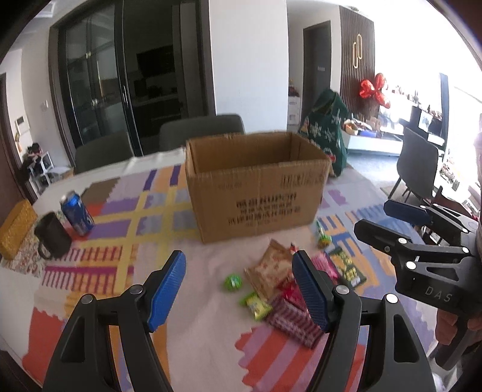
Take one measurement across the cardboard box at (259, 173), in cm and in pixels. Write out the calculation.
Real span ≈ 19.9 cm
Edges: (253, 133), (268, 232)
Span in the image = √((268 − 253)² + (232 − 133)²) = 100 px
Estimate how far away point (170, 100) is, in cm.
268.9
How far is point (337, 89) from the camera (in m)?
1.912
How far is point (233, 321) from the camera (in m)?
0.223
